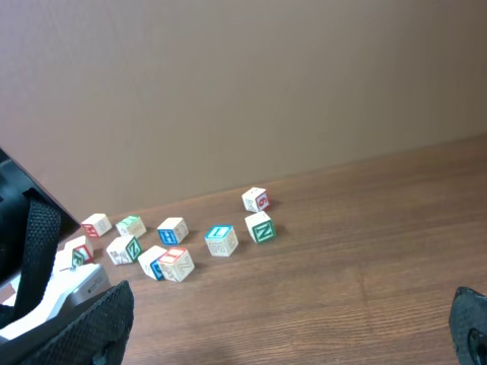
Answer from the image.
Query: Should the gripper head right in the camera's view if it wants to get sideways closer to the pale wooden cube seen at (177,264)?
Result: no
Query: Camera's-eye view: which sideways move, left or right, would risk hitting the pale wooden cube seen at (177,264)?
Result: left
